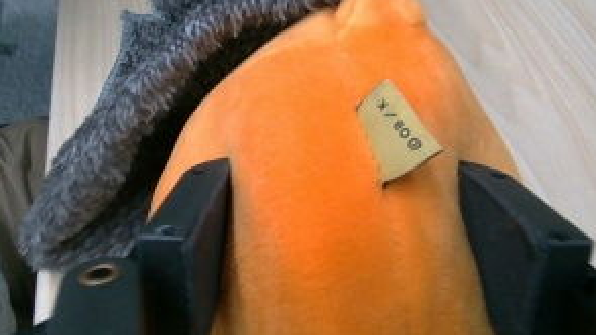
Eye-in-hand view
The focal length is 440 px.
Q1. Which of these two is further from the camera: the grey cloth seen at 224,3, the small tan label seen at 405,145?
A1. The grey cloth is more distant.

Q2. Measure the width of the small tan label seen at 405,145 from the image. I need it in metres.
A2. About 0.011 m across.

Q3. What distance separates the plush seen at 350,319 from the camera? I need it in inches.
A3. Its depth is about 2.9 in.

